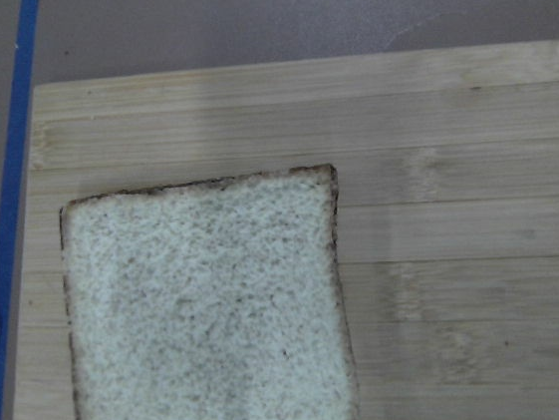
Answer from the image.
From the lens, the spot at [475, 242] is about 7 in away.
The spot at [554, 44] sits 7 in from the camera.
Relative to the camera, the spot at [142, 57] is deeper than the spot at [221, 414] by 2 in.
